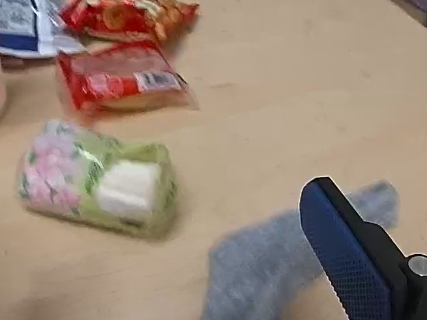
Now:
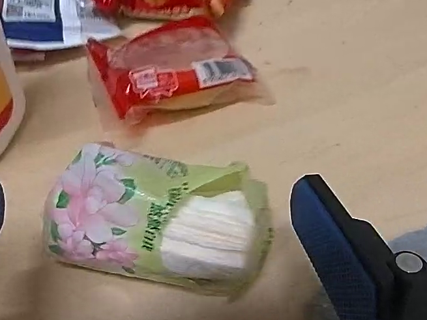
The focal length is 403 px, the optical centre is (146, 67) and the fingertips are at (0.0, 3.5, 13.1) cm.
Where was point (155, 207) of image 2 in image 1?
[95, 165]
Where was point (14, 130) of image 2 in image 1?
out of view
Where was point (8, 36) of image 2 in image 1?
out of view
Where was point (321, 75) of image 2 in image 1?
[242, 91]
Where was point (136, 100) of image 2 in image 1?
[90, 97]
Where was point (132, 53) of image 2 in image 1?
[90, 64]
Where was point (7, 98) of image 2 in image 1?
out of view
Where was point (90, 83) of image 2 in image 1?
[56, 83]
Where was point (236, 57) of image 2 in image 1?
[171, 72]
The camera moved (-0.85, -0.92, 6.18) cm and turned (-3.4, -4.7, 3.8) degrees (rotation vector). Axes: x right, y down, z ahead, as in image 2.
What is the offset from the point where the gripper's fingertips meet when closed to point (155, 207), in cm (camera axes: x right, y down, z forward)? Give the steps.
Match in image 1: (95, 165)
Lens distortion: small
Corrected for the turn = (95, 165) rotated by (3.4, 4.7, -3.8) degrees = (134, 141)
Disparity in y = 141 − 207 = -66 px
Pixels from centre = 141 − 67 = 74 px
Depth = (focal length × move down − pixels from centre × move ahead) / disparity = (403 × (-0.92) − 74 × 6.18) / (-66) = (-370.76 − 457.32) / (-66) = -828.08 / (-66) = 12.5 cm
Right of the camera ≈ 0.3 cm
Down from the camera ≈ 4.5 cm
Offset = (right, down, depth) − fingertips = (0.3, 4.5, 12.5) − (0.0, 3.5, 13.1) = (0.3, 1.0, -0.6) cm
Between the fingers? yes
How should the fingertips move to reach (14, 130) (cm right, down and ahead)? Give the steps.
Match in image 1: out of view, so can't triangulate
Estimated depth ≈ 18.2 cm
Right of the camera ≈ -6.3 cm
Down from the camera ≈ 3.0 cm
Offset = (right, down, depth) − fingertips = (-6.3, 3.0, 18.2) − (0.0, 3.5, 13.1) = (-6.3, -0.5, 5.1) cm
Between the fingers? no
